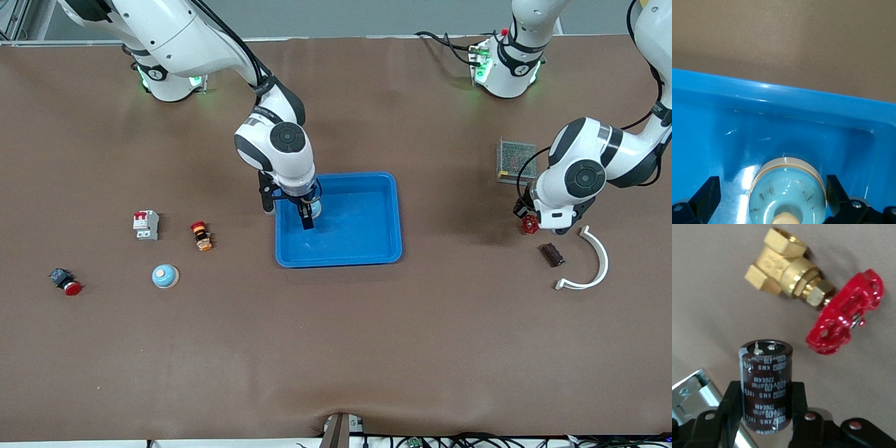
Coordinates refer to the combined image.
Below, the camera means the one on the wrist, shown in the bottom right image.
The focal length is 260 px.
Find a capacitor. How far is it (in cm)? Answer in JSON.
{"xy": [765, 386], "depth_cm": 13.8}
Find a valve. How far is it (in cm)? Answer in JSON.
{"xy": [813, 298], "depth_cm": 13.9}
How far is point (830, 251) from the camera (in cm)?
15.7
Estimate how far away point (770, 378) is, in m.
0.138
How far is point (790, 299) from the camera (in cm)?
17.3
